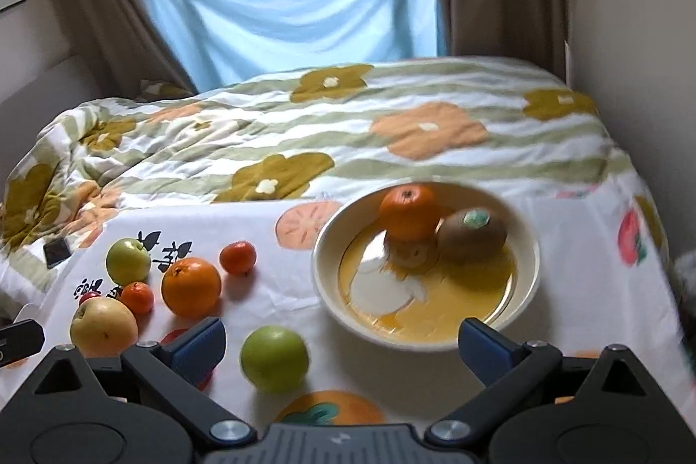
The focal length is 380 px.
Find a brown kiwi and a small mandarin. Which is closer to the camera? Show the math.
Brown kiwi: at (473, 234), depth ≈ 31.0 cm
Small mandarin: at (238, 256), depth ≈ 36.5 cm
Depths: 31.0 < 36.5
Answer: brown kiwi
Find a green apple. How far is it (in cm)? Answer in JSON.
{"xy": [275, 365], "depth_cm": 25.0}
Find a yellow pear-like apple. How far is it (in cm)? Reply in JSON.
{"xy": [103, 326], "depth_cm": 28.8}
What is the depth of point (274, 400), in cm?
27.0
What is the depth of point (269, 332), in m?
0.26
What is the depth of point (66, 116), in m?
0.98
